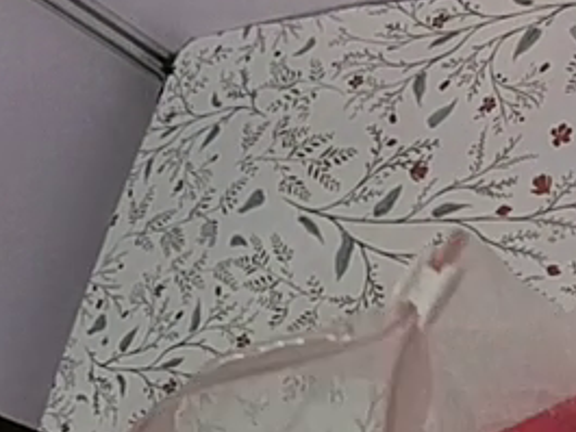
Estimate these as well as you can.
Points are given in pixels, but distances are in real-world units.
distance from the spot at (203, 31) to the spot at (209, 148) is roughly 0.174 m
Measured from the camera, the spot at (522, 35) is 0.554 m away.
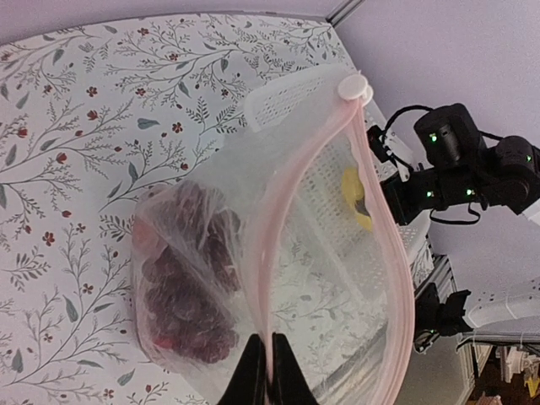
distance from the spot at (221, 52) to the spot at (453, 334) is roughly 0.712 m
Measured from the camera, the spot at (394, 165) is 0.381 m away.
